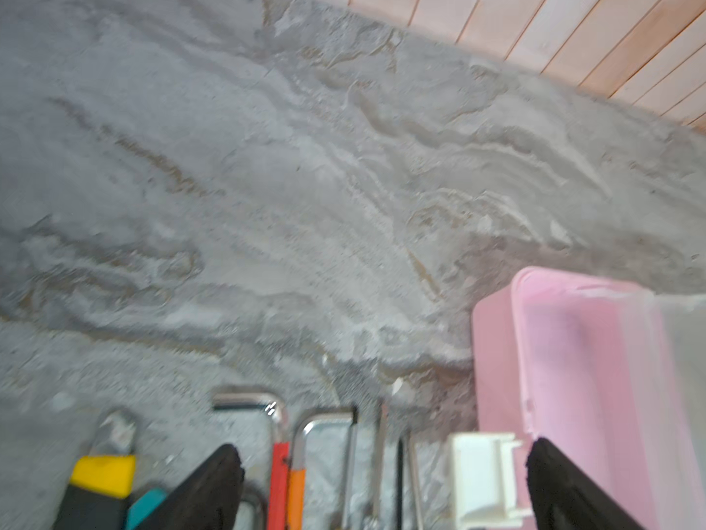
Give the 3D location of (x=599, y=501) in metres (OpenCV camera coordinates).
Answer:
(0.052, 0.047, 0.063)

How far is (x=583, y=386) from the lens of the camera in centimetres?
29.8

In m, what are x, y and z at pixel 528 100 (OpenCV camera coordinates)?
(0.229, -0.199, 0.409)

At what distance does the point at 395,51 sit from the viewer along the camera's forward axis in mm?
374

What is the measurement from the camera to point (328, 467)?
236 mm

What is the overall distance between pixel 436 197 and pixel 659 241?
1.079 ft

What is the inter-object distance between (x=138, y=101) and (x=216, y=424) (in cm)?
24.3

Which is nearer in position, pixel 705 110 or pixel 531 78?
pixel 531 78

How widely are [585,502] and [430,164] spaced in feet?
1.02

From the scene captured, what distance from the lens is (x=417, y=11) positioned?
0.41 metres

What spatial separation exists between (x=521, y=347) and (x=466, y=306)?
83mm

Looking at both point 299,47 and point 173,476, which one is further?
point 299,47

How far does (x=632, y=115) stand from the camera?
464 mm

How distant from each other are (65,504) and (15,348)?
0.09 metres

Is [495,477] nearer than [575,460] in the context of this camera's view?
Yes

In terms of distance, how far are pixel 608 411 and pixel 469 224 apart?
213 millimetres

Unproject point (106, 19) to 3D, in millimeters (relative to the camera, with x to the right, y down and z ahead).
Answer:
(-203, -191, 300)

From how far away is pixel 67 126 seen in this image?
0.873ft

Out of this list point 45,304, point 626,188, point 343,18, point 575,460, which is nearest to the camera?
point 45,304

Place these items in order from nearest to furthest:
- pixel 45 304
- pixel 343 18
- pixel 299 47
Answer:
pixel 45 304 < pixel 299 47 < pixel 343 18

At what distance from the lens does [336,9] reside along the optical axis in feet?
1.22

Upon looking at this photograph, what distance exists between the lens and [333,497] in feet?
0.76

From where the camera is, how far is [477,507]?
0.627ft
